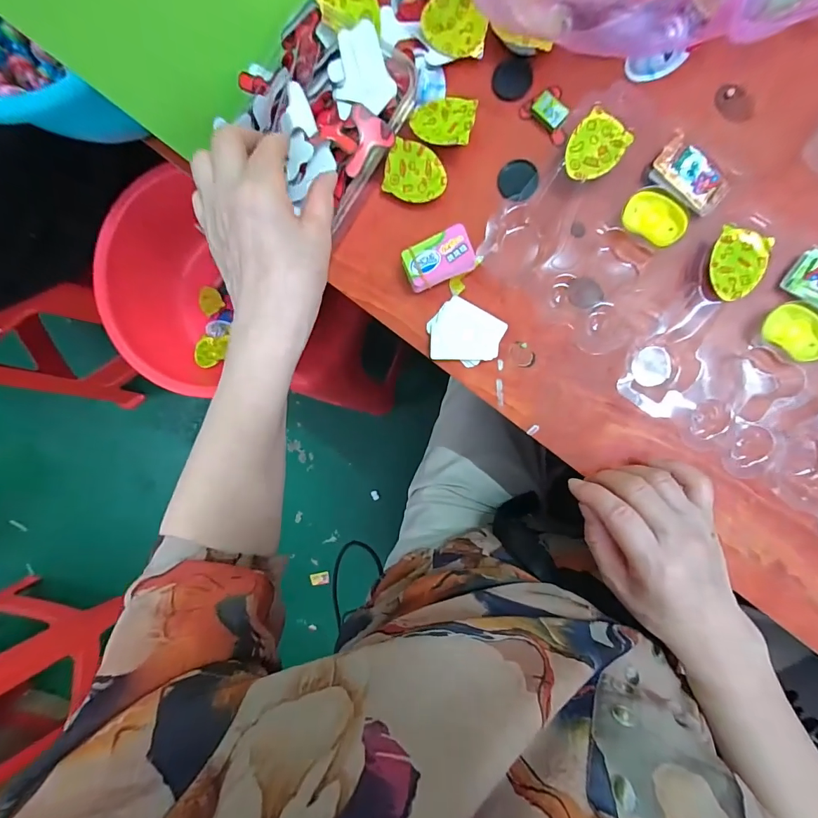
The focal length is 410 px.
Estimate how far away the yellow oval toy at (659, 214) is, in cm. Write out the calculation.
Endpoints: (627, 201), (685, 233)
Physical size ≈ 5.1 cm
Apparent size = √((685 - 627)² + (233 - 201)²) = 66 px
Depth = focal length × physical size / apparent size = 410 × 5.1 / 66 = 31.7 cm
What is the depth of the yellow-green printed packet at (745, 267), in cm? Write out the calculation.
Endpoints: (747, 228), (728, 301)
Physical size ≈ 5.6 cm
Apparent size = √((747 - 728)² + (301 - 228)²) = 75 px
Depth = focal length × physical size / apparent size = 410 × 5.6 / 75 = 30.6 cm
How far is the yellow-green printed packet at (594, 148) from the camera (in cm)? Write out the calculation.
Endpoints: (617, 119), (571, 179)
Physical size ≈ 5.8 cm
Apparent size = √((617 - 571)² + (179 - 119)²) = 76 px
Depth = focal length × physical size / apparent size = 410 × 5.8 / 76 = 31.3 cm
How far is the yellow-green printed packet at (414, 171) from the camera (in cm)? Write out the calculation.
Endpoints: (413, 140), (413, 204)
Physical size ≈ 5.2 cm
Apparent size = 204 - 140 = 64 px
Depth = focal length × physical size / apparent size = 410 × 5.2 / 64 = 33.3 cm
